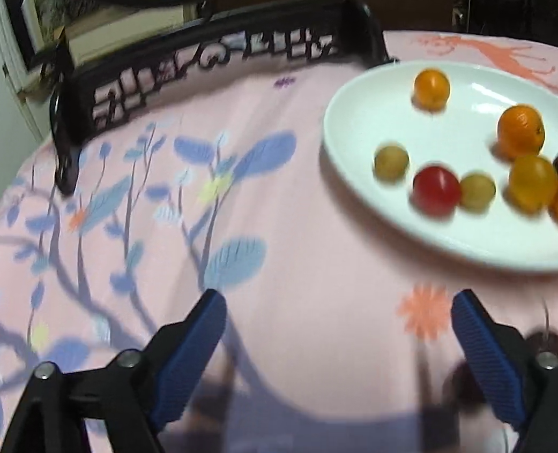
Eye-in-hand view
Q: In this picture, how far from the camera is the spot at pixel 272,345?
A: 0.160 m
Q: In this picture, how far from the camera is the spot at pixel 416,23?
A: 0.845 m
Q: In this picture, how far from the camera is the spot at pixel 201,202?
A: 0.235 m
Q: In this picture, how far from the camera is the spot at pixel 544,5?
A: 1.203 m
Q: In this picture, how far from the camera is the spot at pixel 513,195?
A: 0.188 m
Q: In this picture, how far from the camera is the spot at pixel 424,39?
A: 0.406 m
Q: distance from the spot at pixel 513,195 to the spot at pixel 201,202?
A: 0.225 m
